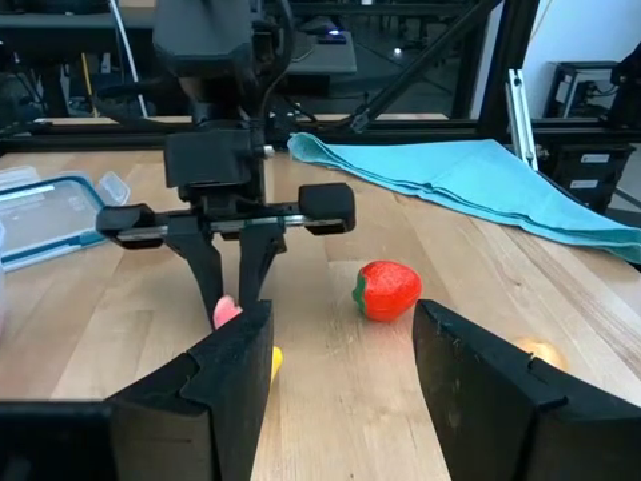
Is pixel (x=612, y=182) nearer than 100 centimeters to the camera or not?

yes

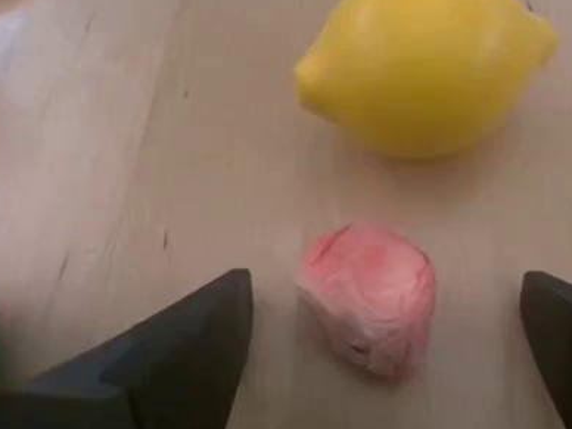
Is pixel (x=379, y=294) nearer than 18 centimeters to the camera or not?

yes

